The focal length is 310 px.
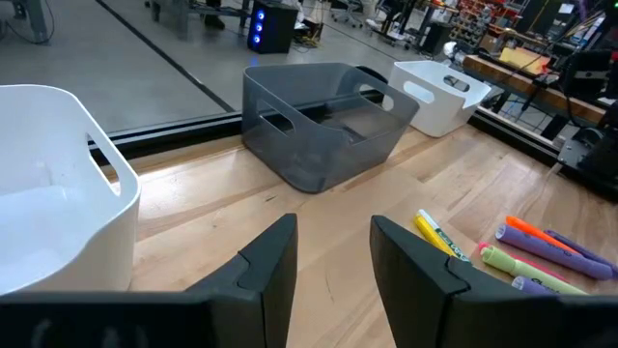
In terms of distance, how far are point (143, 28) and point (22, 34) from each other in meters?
1.038

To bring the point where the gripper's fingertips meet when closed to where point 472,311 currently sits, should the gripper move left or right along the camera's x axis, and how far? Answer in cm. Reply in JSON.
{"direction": "right", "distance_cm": 1.7}

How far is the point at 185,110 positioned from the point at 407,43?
369.4 cm

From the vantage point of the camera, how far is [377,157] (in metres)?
0.389

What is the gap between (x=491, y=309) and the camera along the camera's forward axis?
0.048 metres

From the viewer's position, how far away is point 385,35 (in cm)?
470.9

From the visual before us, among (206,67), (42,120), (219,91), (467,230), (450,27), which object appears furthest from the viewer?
(450,27)

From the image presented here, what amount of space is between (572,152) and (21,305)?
76.6cm

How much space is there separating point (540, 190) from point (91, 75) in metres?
2.665

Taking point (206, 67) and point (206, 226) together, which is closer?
point (206, 226)

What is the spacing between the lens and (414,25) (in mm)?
4650

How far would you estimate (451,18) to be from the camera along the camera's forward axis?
4.199 m

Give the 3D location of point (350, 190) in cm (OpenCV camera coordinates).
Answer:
(4.4, 1.6, 35.4)

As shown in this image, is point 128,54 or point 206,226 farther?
point 128,54

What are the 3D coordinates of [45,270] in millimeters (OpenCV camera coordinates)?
(-169, 60, 197)

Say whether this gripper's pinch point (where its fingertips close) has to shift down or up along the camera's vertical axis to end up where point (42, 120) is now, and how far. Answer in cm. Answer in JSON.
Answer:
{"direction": "up", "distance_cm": 5.8}

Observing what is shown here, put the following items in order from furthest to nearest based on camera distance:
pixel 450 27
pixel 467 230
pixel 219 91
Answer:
pixel 450 27 > pixel 219 91 > pixel 467 230

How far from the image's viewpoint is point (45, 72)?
2068mm

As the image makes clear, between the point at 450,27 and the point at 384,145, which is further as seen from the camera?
the point at 450,27

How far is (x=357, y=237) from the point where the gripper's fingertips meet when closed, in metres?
0.193

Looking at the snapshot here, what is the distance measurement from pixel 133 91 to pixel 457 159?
2.297 m

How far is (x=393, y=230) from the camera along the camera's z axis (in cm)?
9.2

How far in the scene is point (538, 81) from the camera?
1421 millimetres

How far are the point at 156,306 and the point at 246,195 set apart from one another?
271mm

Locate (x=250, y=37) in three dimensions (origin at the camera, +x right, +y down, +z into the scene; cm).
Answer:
(-66.3, -152.6, 342.1)

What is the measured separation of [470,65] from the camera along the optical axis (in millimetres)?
1535

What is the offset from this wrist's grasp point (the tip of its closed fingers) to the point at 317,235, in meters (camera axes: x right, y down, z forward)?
(-0.004, 0.034, 0.175)
